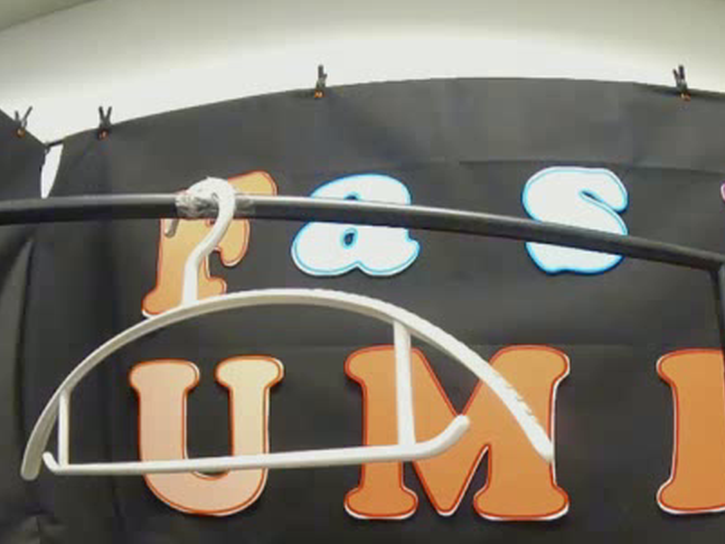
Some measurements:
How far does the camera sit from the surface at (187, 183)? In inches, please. Close to 50.9 inches.
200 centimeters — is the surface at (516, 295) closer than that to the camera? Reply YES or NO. YES
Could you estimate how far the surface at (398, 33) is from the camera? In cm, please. Close to 154.2 centimeters.
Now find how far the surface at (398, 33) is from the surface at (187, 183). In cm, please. That's roughly 76.5 centimeters.
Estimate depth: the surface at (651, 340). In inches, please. Approximately 35.6 inches.
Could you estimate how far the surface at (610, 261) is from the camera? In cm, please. That's 99.1 centimeters.
